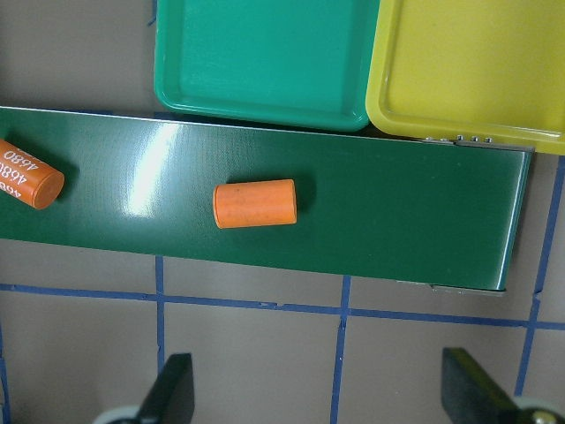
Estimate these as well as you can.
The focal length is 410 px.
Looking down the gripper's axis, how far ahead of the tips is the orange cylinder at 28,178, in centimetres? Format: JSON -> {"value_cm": 26.7}
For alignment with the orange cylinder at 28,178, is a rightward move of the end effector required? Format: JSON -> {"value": false}
